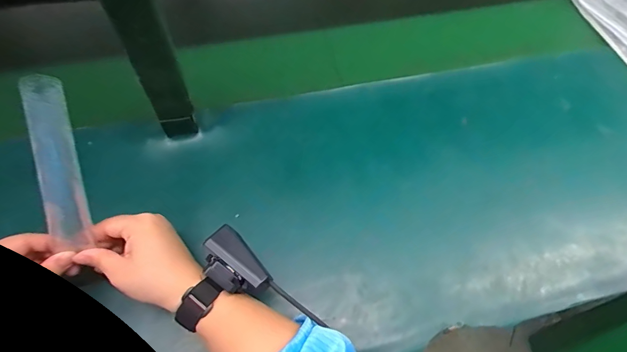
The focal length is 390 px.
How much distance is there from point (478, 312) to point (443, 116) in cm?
25.4

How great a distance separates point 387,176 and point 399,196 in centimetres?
2.8

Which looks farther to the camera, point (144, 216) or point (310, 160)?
point (310, 160)

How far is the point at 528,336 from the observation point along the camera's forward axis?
103.4 centimetres

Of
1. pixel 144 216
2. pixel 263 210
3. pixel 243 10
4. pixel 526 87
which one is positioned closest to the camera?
pixel 144 216

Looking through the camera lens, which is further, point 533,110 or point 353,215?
point 533,110

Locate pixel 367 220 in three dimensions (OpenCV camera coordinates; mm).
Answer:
(65, 53, 462)

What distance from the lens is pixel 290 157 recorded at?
1.562 ft

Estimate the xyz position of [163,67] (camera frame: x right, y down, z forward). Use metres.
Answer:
(-0.142, -0.103, 0.367)

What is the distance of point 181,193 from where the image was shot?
45.6 cm

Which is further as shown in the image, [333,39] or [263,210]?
[333,39]

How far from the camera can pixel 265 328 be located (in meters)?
0.346

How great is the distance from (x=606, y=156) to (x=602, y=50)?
20.1cm

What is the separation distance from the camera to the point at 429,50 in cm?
59.0

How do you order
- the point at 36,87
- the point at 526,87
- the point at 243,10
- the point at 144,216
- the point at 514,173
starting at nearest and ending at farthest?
the point at 36,87, the point at 144,216, the point at 514,173, the point at 526,87, the point at 243,10

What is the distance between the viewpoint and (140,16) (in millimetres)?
339

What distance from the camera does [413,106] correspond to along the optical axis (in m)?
0.522

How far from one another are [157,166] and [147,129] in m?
0.043

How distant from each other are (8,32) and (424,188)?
0.589 meters

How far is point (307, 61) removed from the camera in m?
0.587

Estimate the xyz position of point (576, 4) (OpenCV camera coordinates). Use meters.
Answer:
(0.443, -0.290, 0.654)

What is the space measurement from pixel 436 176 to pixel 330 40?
0.260 metres

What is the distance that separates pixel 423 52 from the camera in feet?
1.938
